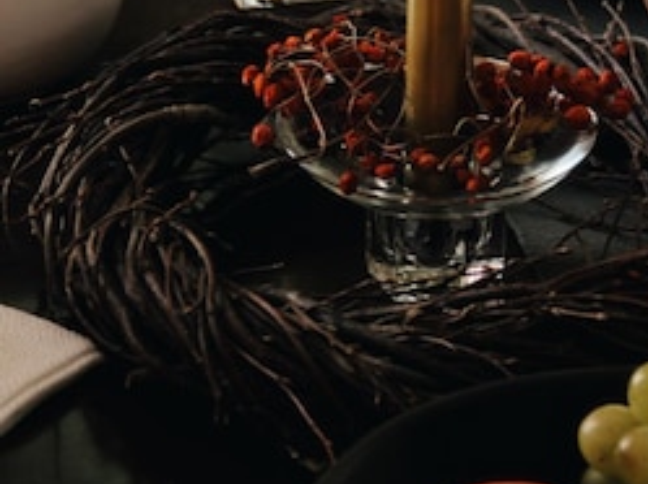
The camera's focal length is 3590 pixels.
Range to the glass candle holder at column 448, row 219?
Options: 116 cm | 212 cm | 63 cm | 35 cm
=> 116 cm
